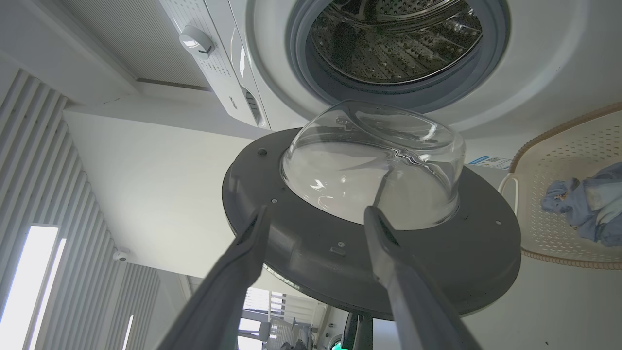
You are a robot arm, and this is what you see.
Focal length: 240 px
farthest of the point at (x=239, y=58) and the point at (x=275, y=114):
point at (x=275, y=114)
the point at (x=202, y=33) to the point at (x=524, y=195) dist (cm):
68.3
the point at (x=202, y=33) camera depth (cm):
39.5
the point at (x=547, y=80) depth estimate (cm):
34.1
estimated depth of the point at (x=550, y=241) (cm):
41.8
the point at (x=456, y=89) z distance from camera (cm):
42.8
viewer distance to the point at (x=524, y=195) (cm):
48.1
